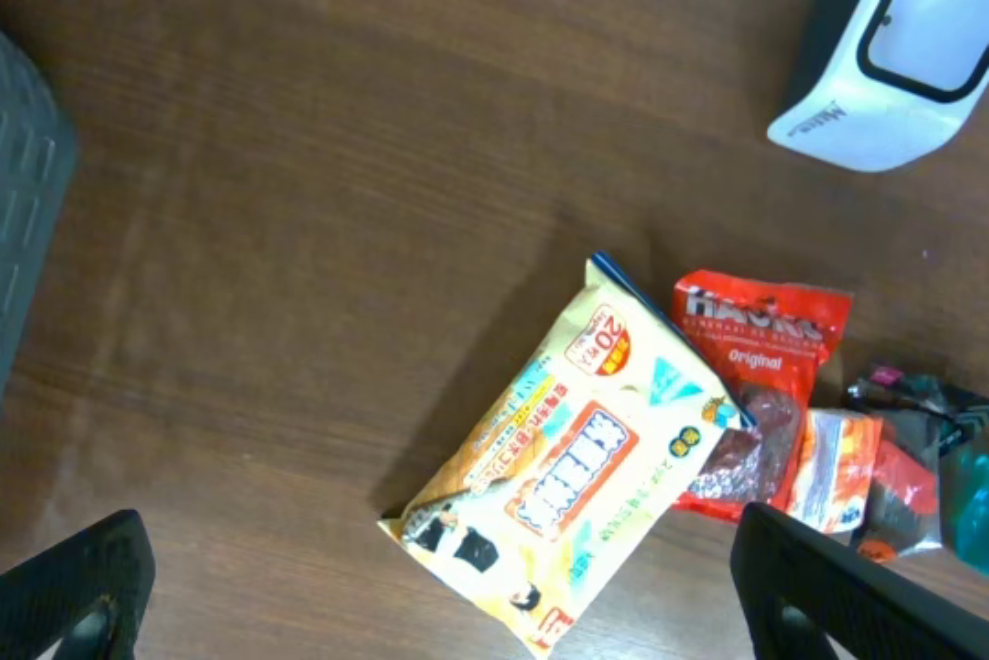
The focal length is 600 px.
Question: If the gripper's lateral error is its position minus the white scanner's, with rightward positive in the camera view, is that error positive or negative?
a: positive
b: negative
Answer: b: negative

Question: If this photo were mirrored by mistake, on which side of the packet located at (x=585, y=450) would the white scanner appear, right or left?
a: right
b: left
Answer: b: left

